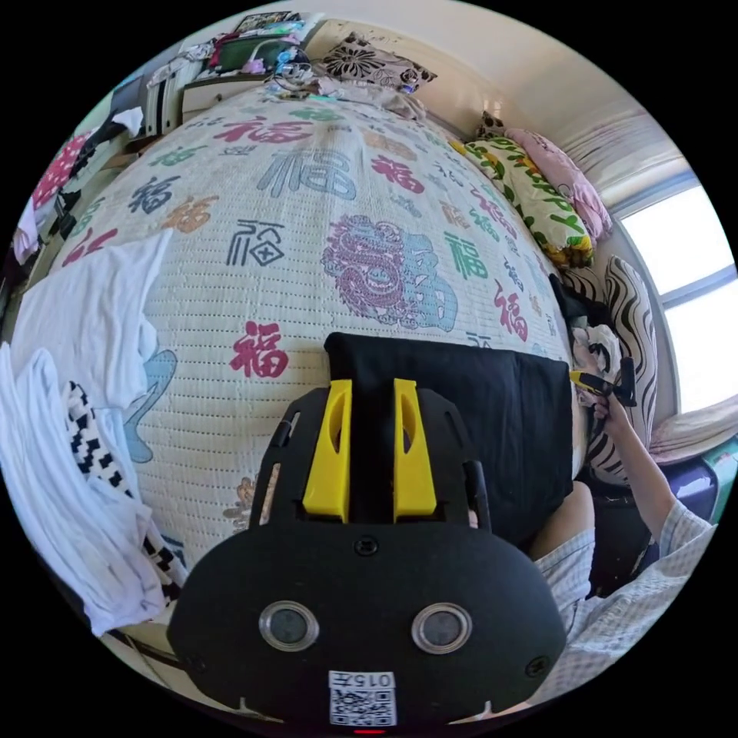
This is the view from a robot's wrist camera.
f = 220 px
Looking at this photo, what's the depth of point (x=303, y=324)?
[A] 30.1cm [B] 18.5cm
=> B
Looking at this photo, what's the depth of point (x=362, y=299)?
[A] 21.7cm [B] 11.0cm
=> A
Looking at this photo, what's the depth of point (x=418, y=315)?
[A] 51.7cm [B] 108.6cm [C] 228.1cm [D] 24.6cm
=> D
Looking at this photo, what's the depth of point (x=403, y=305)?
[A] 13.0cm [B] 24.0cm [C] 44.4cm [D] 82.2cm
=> B
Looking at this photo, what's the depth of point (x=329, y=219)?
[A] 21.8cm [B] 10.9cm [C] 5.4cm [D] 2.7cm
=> A
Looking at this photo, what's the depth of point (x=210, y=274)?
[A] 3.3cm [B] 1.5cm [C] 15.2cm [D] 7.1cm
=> C
